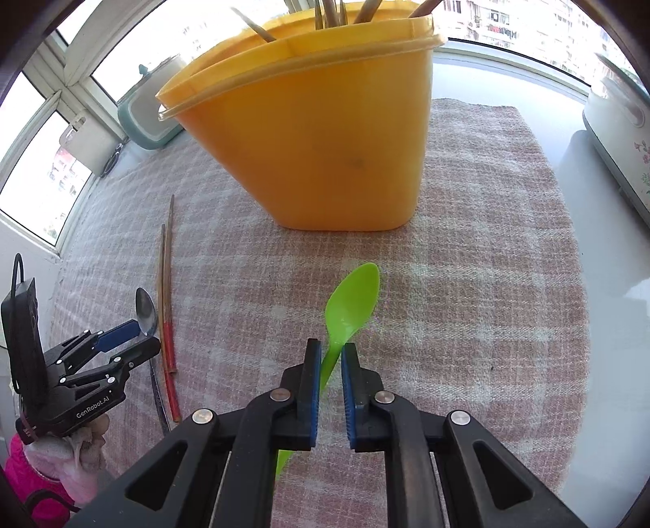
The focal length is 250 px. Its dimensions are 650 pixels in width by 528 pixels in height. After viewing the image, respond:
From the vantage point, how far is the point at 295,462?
5.32 inches

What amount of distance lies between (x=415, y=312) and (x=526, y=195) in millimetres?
148

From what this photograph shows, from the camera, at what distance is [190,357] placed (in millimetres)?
183

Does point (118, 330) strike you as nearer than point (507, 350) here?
No

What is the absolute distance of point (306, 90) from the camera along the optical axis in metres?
0.068

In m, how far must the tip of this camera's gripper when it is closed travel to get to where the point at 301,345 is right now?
0.040

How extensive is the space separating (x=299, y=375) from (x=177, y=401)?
0.159m

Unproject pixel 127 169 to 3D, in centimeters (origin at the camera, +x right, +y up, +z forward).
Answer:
(-46.0, 25.9, 39.0)

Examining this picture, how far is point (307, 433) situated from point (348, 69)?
4.49 inches

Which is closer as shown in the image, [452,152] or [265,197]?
[265,197]

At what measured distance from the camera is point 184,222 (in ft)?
0.796

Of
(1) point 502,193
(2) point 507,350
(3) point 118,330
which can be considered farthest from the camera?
(3) point 118,330

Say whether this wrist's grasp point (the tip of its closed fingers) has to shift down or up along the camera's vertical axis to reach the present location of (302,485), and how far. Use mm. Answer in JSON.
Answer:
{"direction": "down", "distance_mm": 100}

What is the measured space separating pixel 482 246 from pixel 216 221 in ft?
0.771

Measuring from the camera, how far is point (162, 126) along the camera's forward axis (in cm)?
32.0

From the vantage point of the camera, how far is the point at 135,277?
0.240 metres

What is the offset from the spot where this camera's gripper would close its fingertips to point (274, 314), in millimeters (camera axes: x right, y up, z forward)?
(-40, 14, 47)

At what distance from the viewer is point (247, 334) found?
0.579 feet

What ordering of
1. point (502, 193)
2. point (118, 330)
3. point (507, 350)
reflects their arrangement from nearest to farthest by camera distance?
point (507, 350), point (502, 193), point (118, 330)

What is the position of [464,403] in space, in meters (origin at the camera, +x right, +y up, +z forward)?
(0.083, -0.073, 0.122)

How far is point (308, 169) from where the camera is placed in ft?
0.384

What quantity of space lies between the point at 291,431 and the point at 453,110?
317 millimetres

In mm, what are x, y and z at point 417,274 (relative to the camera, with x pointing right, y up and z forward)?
(60, 5, 160)

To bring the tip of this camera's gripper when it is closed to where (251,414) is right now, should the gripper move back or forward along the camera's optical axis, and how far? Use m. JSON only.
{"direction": "back", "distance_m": 0.063}

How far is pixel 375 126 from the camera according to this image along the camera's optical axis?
0.086 meters

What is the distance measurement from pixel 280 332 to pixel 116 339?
7.12 inches

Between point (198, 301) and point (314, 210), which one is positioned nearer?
point (314, 210)
